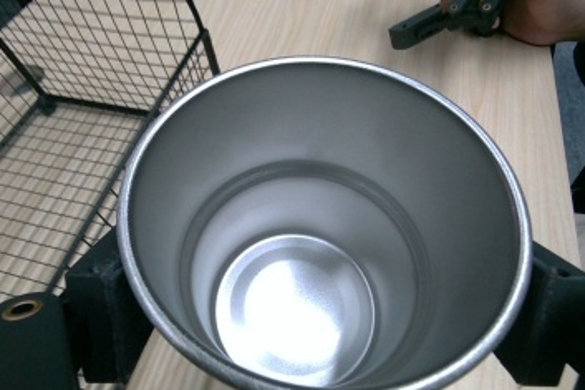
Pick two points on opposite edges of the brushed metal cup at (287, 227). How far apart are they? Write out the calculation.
Real span ≈ 6.8 cm
Edges: (118, 227), (527, 227)
Span in the image = 527 - 118 = 409 px
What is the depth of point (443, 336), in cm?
6.8
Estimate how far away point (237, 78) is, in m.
0.08
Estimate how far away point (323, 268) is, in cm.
11.4
